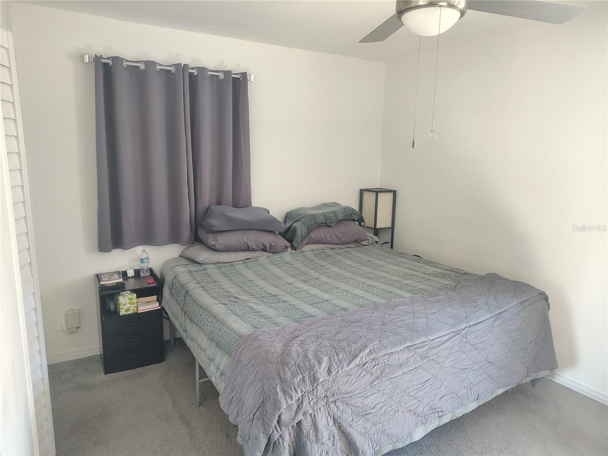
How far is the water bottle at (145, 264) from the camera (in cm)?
326.1
